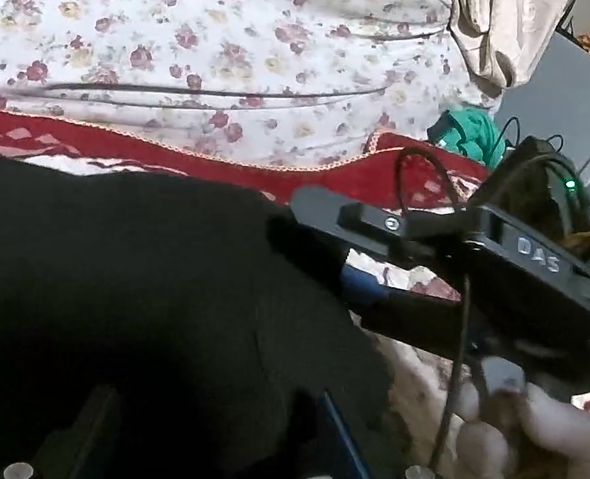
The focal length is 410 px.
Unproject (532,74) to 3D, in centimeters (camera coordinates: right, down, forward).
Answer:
(56.0, -39.0, 78.0)

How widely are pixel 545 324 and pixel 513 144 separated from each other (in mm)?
807

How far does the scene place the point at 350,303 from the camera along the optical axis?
0.21 meters

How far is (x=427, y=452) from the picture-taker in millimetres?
249

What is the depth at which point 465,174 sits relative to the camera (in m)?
0.60

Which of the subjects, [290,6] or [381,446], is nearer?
[381,446]

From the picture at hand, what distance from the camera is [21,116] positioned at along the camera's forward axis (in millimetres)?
336

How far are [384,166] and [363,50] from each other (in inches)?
7.75

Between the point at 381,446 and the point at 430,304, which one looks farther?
the point at 430,304

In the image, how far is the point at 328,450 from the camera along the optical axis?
0.326 ft

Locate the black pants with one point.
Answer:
(63, 296)

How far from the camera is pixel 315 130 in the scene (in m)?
0.55

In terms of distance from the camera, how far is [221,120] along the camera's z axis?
0.48m

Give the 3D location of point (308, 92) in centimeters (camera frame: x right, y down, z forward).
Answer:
(2.3, -19.5, 52.5)

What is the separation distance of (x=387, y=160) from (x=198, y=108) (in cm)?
26.1

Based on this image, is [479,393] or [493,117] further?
[493,117]

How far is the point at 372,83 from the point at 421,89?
4.62 inches

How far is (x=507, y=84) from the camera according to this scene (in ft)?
2.31
